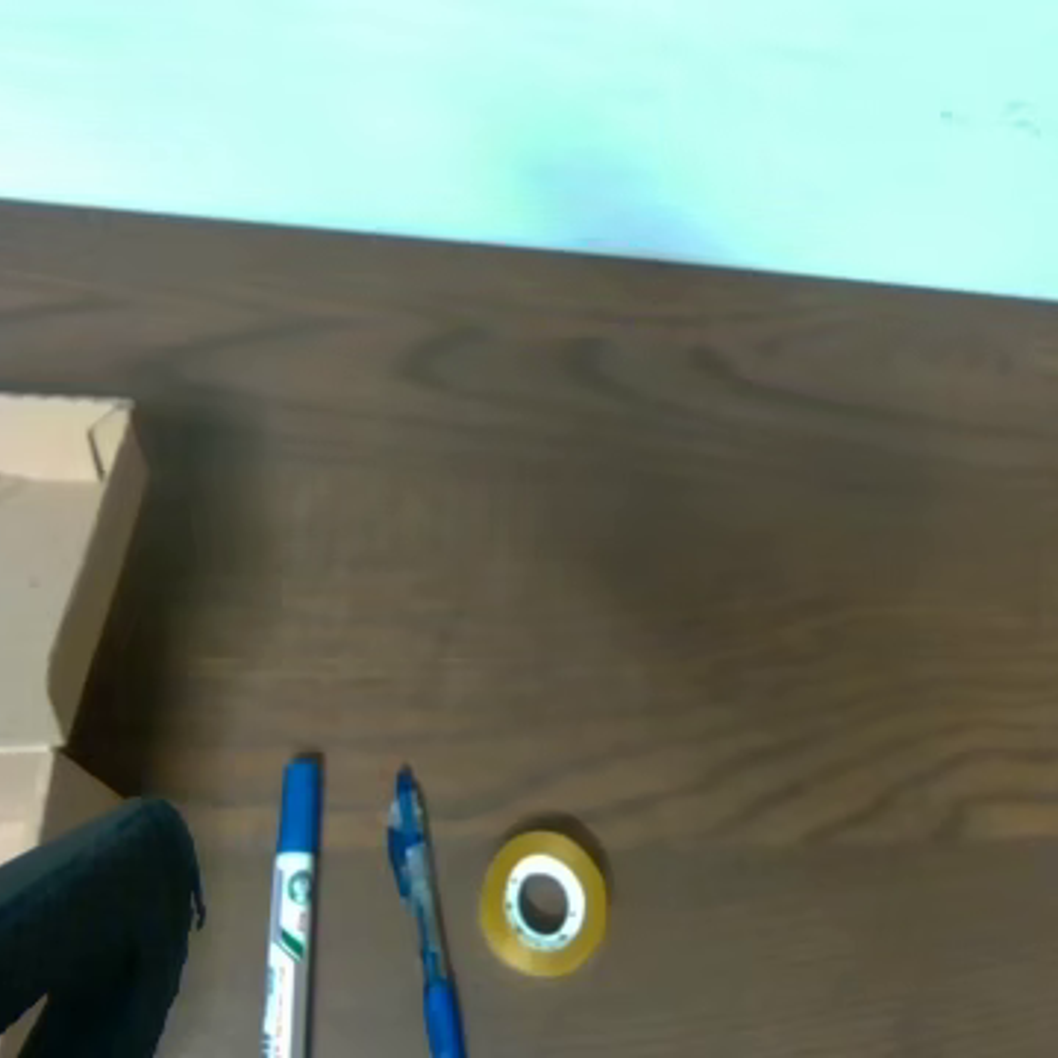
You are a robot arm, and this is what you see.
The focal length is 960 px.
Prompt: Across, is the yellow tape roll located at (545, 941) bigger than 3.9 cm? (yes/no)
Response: Yes.

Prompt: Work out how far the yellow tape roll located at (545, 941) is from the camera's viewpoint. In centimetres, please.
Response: 39.6

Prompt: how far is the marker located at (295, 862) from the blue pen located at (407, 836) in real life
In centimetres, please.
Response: 4.7

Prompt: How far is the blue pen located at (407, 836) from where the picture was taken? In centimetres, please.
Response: 41.5

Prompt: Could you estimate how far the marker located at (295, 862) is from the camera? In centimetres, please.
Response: 39.4

